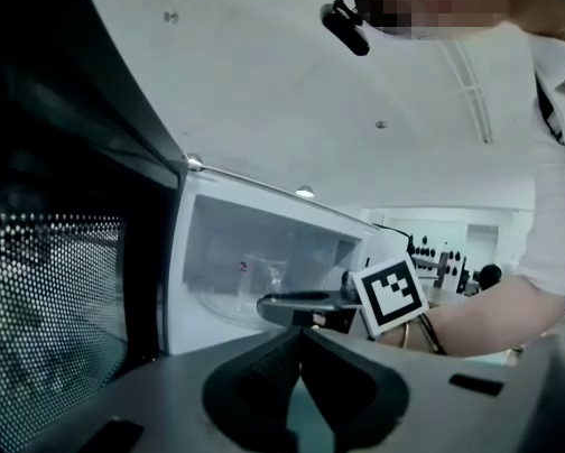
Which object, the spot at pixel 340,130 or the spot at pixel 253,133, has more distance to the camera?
the spot at pixel 253,133
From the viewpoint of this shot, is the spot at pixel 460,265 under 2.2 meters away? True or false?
false
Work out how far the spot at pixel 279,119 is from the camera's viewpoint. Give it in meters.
3.6 meters
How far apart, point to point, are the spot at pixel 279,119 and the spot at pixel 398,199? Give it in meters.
3.2 meters
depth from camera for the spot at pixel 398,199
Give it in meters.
3.1 meters
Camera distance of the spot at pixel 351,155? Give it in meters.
4.2 meters
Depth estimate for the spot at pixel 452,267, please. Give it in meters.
3.0 meters
